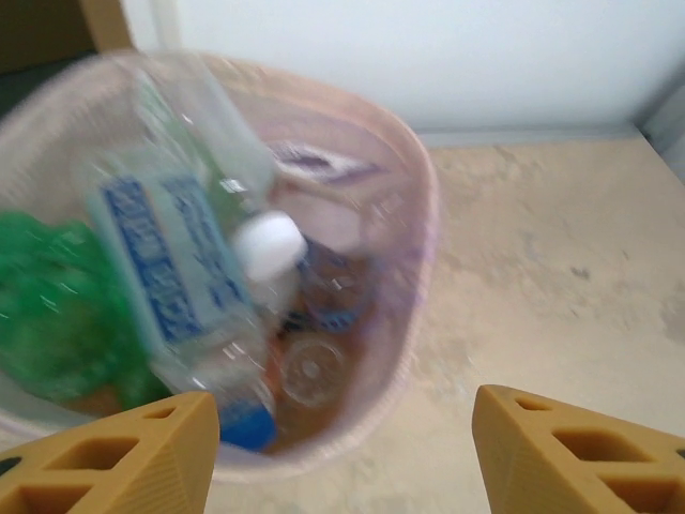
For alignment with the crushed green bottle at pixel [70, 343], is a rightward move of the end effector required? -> nope
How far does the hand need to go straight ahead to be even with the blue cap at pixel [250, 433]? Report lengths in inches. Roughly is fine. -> about 3 in
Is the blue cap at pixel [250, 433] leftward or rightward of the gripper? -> left
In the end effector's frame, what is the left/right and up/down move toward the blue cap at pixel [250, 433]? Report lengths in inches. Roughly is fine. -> left: 2 in, down: 4 in
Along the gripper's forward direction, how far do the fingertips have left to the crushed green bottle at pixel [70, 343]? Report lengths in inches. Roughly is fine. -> about 3 in
